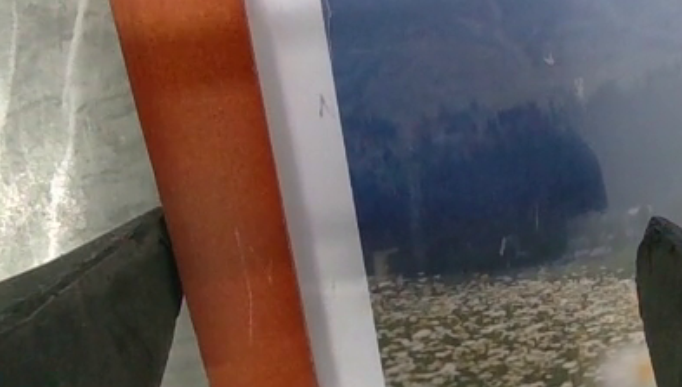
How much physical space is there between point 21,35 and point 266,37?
4.4cm

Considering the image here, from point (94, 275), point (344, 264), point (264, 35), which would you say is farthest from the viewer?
point (344, 264)

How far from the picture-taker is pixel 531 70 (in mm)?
144

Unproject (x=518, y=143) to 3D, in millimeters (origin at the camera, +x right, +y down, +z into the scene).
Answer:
(36, -10, 150)

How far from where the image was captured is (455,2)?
0.453ft

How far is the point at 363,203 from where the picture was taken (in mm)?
152

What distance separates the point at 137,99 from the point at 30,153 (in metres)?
0.027

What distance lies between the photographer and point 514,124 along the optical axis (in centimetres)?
14.8

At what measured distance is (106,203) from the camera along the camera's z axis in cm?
15.7

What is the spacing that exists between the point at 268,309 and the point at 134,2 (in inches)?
2.52

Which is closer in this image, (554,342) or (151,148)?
(151,148)

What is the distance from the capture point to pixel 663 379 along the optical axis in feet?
0.417

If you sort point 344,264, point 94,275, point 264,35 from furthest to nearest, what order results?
point 344,264 → point 264,35 → point 94,275

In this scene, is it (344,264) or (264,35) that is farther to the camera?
(344,264)

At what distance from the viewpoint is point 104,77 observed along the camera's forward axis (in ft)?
0.478

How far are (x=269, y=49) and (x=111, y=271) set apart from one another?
0.046 meters

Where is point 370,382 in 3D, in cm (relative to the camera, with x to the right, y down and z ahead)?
(0.7, 4.1, 16.7)

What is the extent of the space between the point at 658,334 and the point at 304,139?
0.074 meters

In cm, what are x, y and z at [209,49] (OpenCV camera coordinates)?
(-2.3, -2.5, 13.4)

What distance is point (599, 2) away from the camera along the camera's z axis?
0.140m

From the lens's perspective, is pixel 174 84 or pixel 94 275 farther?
pixel 174 84

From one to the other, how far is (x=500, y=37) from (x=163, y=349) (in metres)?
0.085

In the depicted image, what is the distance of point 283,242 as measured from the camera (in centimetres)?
15.0
